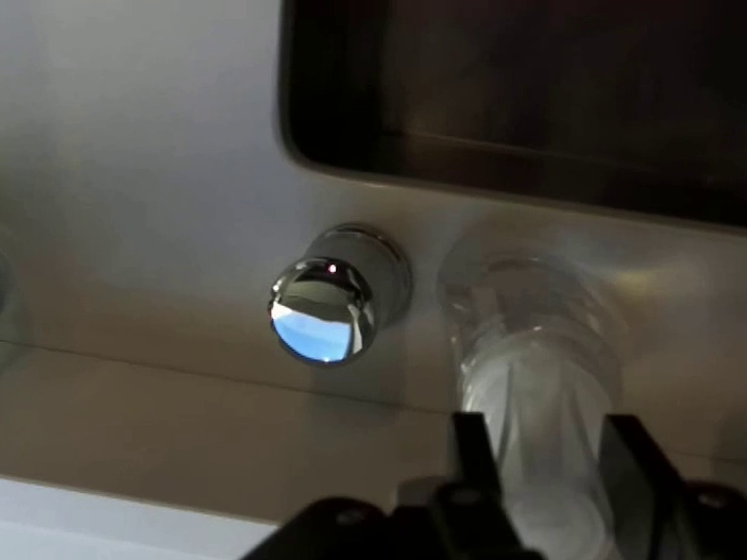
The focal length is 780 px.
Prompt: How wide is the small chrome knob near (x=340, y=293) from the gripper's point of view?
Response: About 1.5 inches.

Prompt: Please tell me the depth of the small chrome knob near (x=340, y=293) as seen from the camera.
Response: About 10.7 inches.

